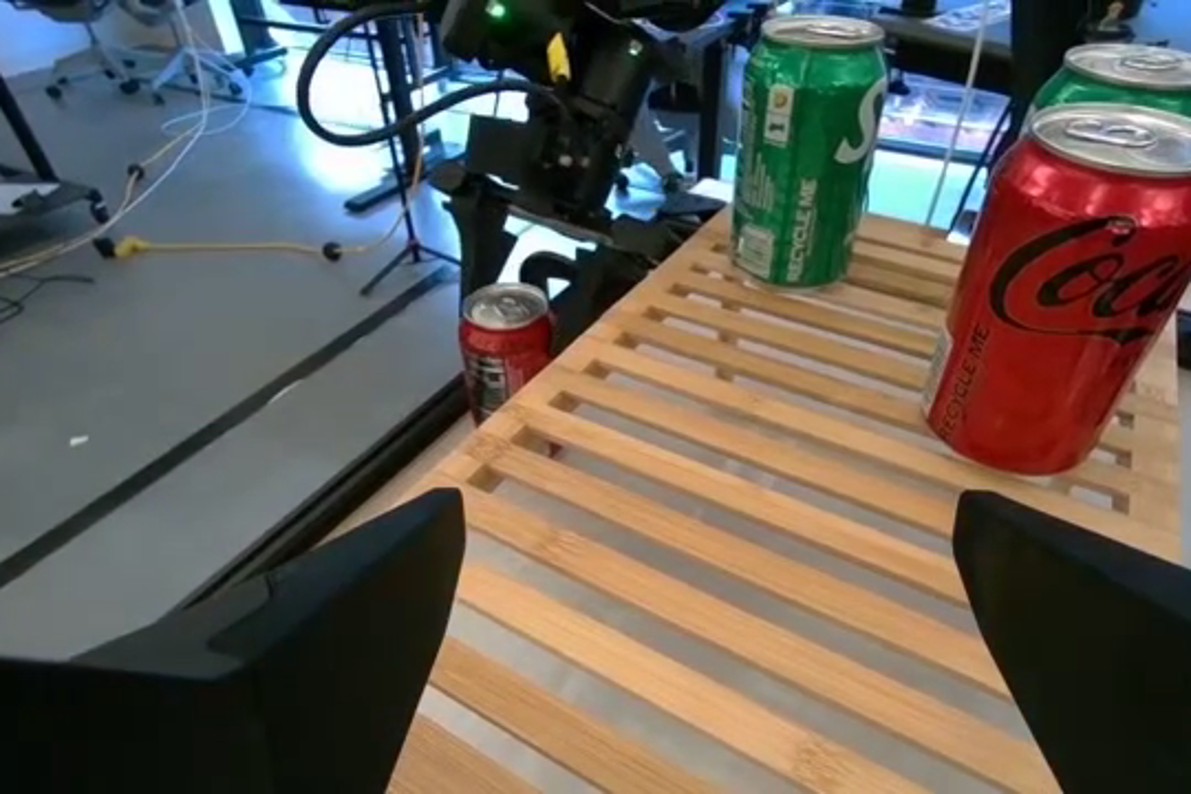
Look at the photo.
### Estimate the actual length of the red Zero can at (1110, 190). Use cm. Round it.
13

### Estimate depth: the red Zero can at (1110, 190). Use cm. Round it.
20

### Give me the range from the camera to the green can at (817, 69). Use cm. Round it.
31

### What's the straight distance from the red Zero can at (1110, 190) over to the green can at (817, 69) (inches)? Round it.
6

